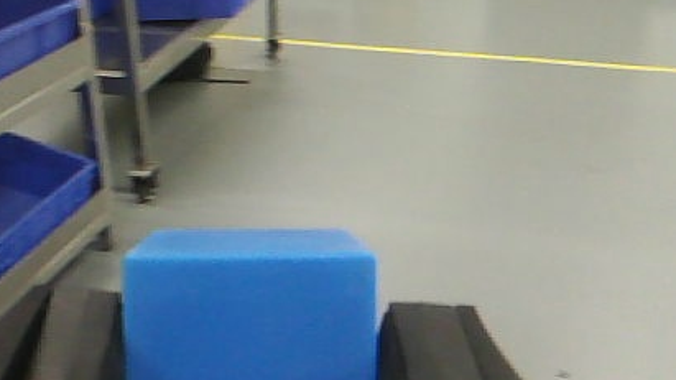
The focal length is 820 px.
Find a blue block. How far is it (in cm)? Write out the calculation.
Position in the image: (249, 324)
Edges: (127, 366), (375, 366)
Span in the image = 375 − 127 = 248 px
Real span ≈ 3.3 cm
Distance = focal length × real span / span in the image = 820 × 3.3 / 248 = 10.9 cm
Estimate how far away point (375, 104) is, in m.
2.985
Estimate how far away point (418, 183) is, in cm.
238.3
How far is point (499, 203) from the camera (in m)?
2.243
